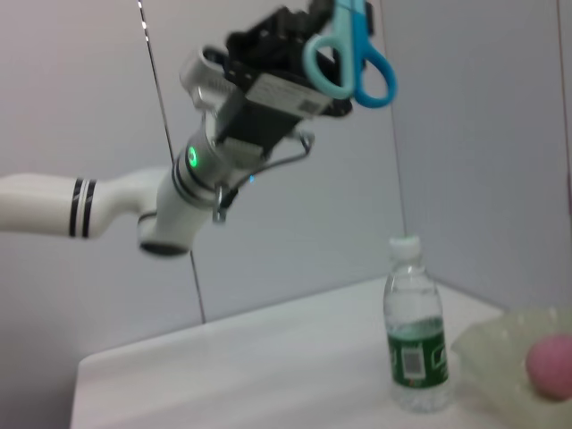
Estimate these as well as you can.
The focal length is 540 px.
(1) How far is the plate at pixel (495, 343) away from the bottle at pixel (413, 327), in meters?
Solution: 0.129 meters
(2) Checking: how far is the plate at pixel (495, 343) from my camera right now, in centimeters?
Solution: 61.3 centimeters
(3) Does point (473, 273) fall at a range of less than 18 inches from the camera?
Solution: No
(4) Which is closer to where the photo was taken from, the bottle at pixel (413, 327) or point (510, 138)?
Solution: The bottle at pixel (413, 327)
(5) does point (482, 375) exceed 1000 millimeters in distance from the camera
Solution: No
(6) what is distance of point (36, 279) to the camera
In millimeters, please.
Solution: 825 millimeters
